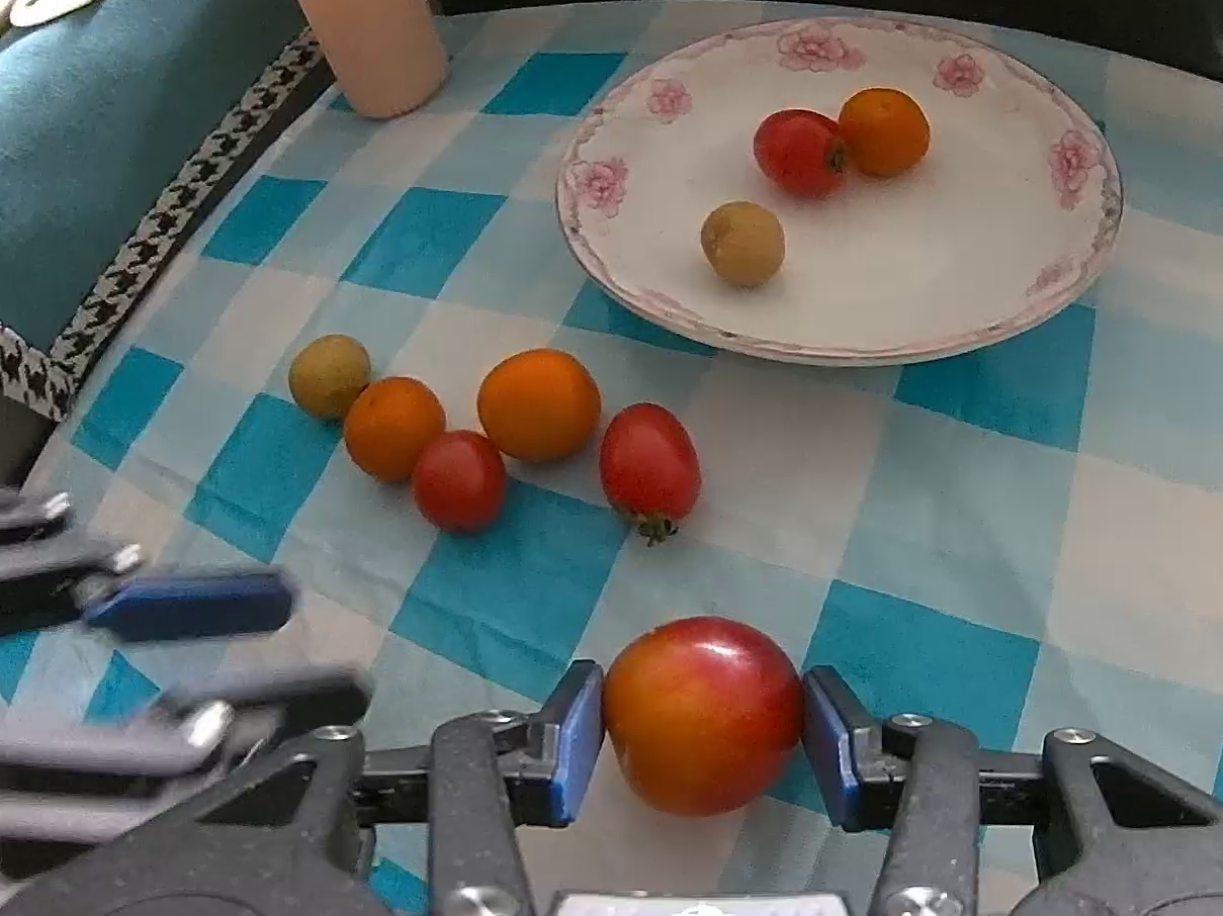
Is the tan fruit seen at (743, 243)'s width bigger than 0.01 m? Reply YES or NO.
YES.
I'm curious how wide the red-orange round fruit seen at (702, 718) is. Give it in meters.
0.036 m.
How distant is the red tomato seen at (800, 154) from the orange fruit seen at (884, 131) in meters?
0.032 m.
Tell me how far into the scene the flowered white plate sits, measured from the camera. Give it in meters.
0.217 m.
